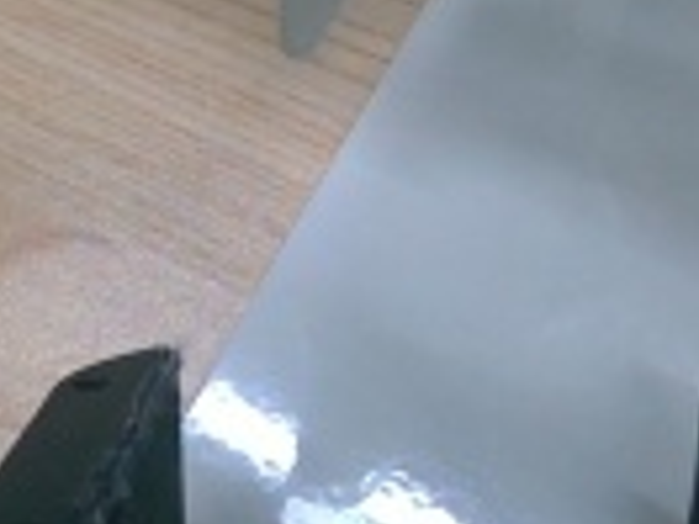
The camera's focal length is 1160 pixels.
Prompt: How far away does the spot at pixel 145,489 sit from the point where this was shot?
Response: 8.3 centimetres.

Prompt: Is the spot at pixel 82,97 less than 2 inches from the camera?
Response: No.

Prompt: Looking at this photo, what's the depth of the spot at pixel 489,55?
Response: 15.0 centimetres.

